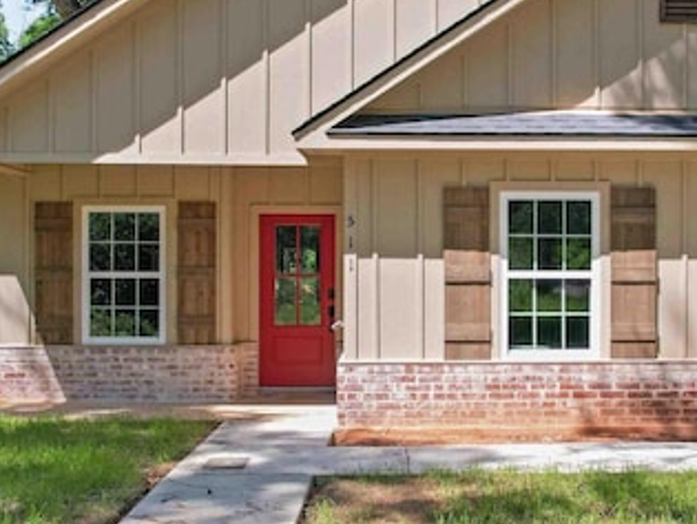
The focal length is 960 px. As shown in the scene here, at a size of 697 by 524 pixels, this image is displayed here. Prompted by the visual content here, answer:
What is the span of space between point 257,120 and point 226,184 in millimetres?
1508

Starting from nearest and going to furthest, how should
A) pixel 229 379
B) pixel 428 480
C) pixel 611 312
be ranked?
pixel 428 480 → pixel 611 312 → pixel 229 379

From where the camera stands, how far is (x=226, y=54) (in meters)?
11.0

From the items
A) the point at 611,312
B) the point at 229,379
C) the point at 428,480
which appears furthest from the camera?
the point at 229,379

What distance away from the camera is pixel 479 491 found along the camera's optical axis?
23.5 feet

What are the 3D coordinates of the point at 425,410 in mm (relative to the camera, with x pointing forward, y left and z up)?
(9652, -792, -1504)

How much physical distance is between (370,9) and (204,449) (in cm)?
544

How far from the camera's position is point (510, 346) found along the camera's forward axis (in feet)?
31.7

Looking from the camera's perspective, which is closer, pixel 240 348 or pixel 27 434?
pixel 27 434

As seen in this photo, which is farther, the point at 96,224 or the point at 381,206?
the point at 96,224

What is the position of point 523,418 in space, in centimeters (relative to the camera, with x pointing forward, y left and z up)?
(960, -178, -160)

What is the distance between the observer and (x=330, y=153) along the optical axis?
9.78 m

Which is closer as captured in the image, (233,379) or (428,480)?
(428,480)

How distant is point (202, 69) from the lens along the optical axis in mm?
11018

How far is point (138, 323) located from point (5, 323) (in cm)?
158

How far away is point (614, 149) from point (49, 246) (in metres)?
6.98

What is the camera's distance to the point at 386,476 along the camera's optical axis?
779cm

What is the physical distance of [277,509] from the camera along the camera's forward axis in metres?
6.81

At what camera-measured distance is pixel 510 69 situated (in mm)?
9677

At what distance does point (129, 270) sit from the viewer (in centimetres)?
1226

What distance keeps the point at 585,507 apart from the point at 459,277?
3.40 meters

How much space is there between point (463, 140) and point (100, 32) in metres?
4.46

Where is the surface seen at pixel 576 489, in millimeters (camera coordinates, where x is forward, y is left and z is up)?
(7147, -1738, -1738)
